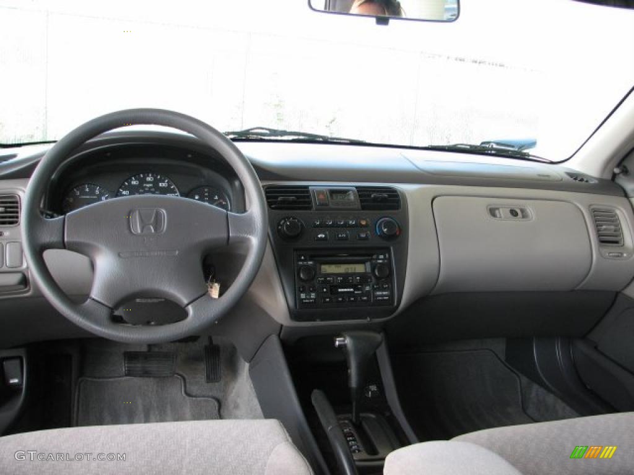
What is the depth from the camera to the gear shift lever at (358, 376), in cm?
210.2
